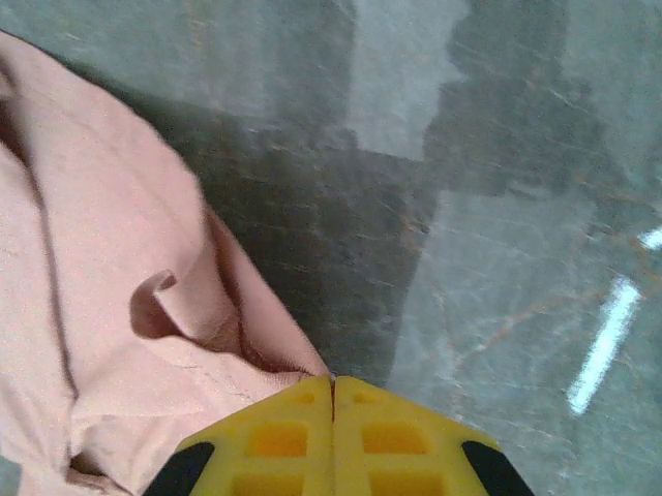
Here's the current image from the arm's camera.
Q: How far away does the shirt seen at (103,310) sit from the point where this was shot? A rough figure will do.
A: Around 0.25 metres
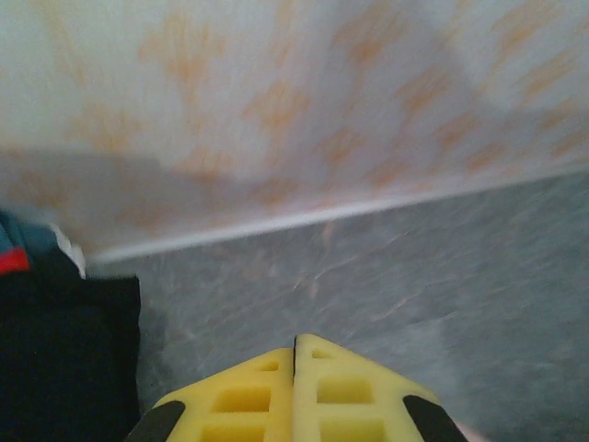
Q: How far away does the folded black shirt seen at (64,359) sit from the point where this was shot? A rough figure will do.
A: Around 0.23 metres
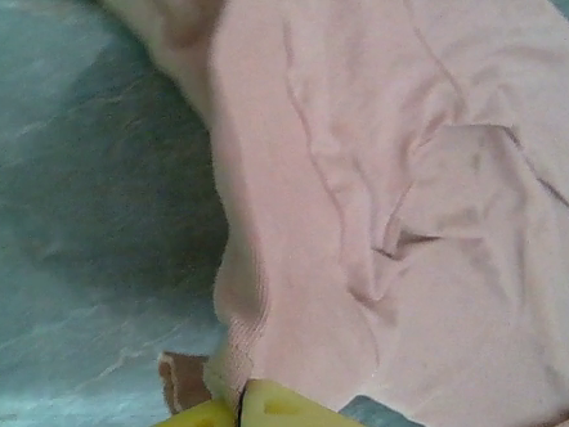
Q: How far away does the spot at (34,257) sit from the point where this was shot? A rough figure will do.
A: Around 0.21 metres
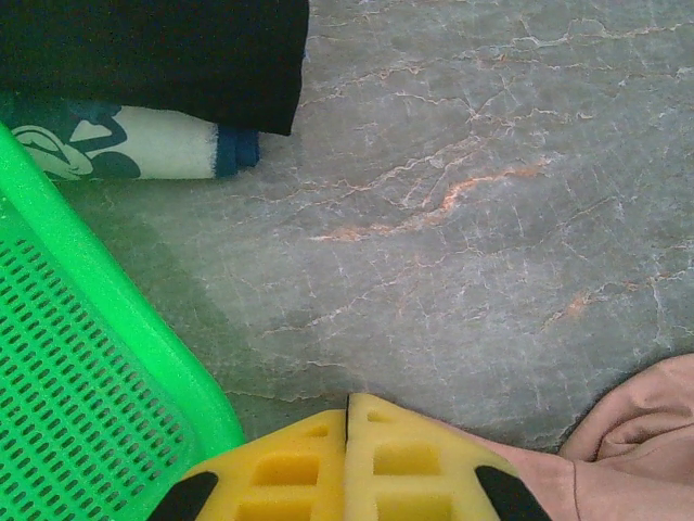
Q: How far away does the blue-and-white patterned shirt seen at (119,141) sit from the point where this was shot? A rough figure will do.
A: Around 0.22 metres
